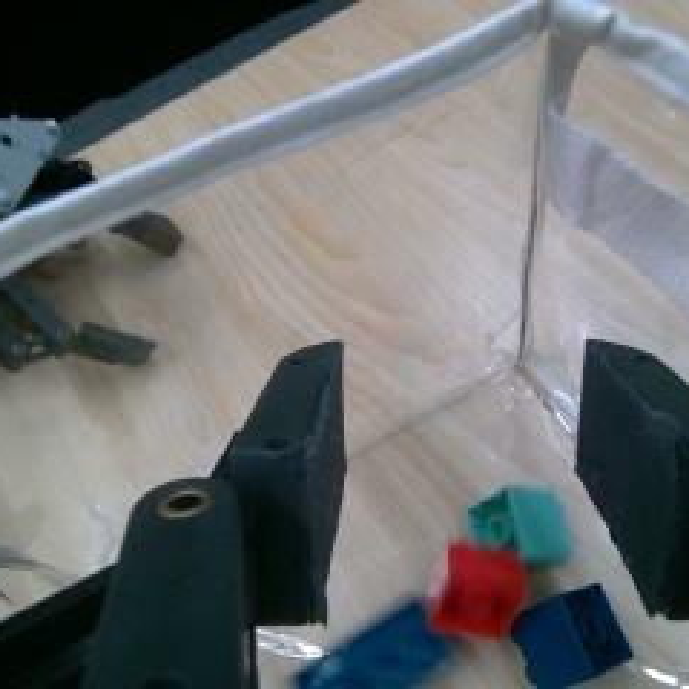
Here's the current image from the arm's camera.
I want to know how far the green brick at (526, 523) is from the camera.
I'd say 26.5 cm.

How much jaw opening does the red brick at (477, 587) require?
Around 3.4 cm, I'd say.

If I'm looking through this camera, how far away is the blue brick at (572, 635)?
It's roughly 23.7 cm from the lens.

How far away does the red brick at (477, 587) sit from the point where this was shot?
Looks like 23.5 cm.

